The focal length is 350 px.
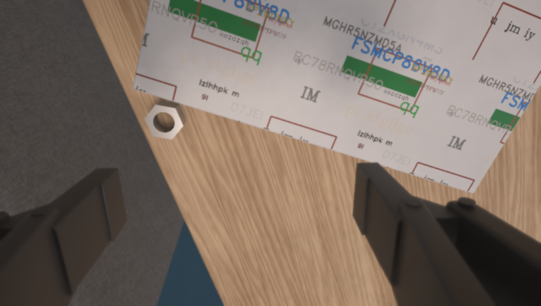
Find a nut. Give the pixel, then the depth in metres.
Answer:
[160,128], 0.277 metres

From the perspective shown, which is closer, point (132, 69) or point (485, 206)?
point (132, 69)

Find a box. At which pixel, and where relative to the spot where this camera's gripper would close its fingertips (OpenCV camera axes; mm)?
(356, 74), offset (63, -62, 68)

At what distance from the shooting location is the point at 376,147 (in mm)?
224

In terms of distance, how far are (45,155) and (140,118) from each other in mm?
512

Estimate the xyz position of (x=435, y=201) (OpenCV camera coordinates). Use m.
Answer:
(0.153, 0.045, 0.324)

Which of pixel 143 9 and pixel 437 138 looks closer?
pixel 437 138

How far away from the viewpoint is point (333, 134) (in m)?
0.22

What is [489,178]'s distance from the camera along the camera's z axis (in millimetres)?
318

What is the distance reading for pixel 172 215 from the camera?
47.18 inches

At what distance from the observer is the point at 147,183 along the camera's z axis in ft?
3.52

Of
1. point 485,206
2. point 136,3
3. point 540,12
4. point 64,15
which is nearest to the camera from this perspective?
point 540,12

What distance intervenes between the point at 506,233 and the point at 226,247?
0.904 feet

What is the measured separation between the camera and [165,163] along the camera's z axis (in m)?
0.30

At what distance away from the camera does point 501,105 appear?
0.713ft

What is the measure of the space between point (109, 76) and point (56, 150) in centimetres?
39.6

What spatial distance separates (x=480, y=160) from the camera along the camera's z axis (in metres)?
0.23

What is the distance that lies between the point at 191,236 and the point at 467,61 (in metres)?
1.37

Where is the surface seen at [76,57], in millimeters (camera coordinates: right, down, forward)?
(-490, -240, 883)
